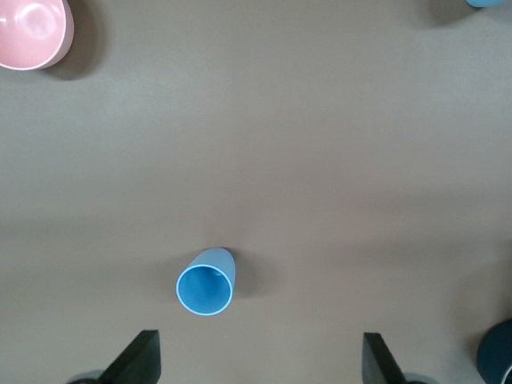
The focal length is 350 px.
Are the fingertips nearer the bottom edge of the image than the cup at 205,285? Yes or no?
Yes.
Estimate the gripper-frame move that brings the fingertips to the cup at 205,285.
Left by 0.115 m / down by 0.094 m / forward by 0.372 m.
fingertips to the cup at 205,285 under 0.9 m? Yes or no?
Yes.
